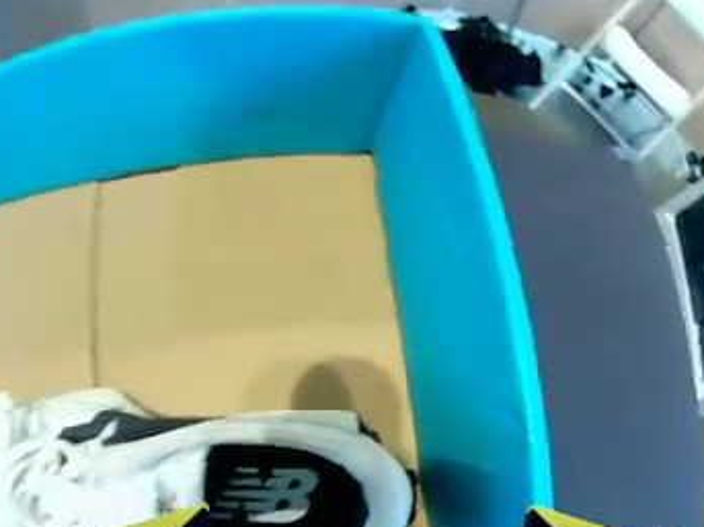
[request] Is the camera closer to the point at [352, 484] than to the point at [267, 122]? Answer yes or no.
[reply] Yes.
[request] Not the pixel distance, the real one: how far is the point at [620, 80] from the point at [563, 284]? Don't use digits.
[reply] Seventy-nine inches.
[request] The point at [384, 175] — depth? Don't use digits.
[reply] Twelve inches.
